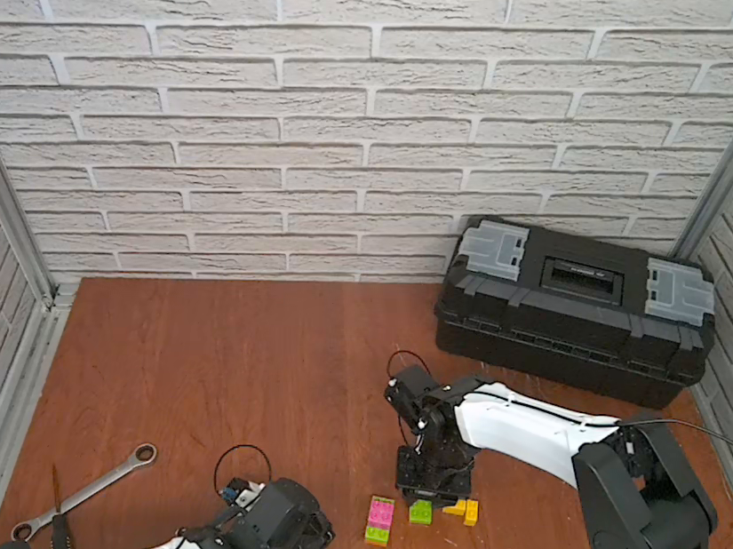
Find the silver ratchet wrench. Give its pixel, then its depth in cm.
(144, 457), 99.2 cm
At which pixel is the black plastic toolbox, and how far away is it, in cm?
(606, 319), 96.6 cm
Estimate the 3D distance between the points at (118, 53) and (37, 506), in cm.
66.8
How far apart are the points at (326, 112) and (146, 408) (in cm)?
55.4
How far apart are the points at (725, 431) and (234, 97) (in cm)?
96.6
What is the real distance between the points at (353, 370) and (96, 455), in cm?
44.3
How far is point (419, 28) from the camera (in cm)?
88.9
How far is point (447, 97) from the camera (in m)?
0.969
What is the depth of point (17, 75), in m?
0.941
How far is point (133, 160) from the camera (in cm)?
105.7
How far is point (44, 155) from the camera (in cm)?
104.5
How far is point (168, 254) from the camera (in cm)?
120.6
